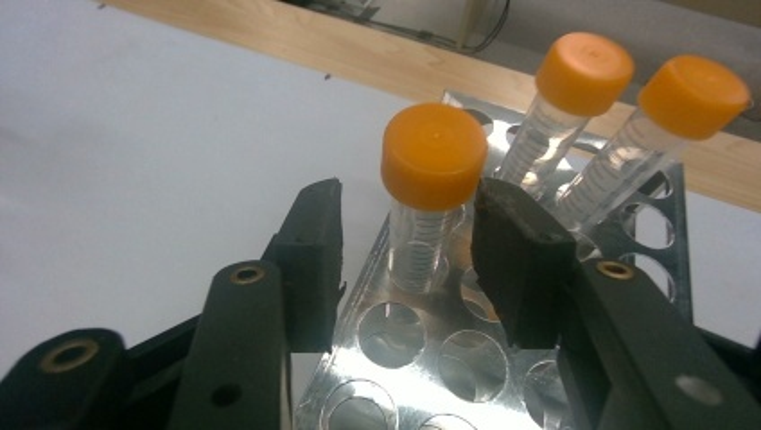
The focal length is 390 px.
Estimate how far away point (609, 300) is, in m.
0.063
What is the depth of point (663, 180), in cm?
15.0
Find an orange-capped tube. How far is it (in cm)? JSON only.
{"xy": [586, 72], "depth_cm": 9.4}
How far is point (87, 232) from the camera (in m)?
0.201
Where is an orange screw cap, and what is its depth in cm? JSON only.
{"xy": [695, 94], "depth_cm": 9.3}
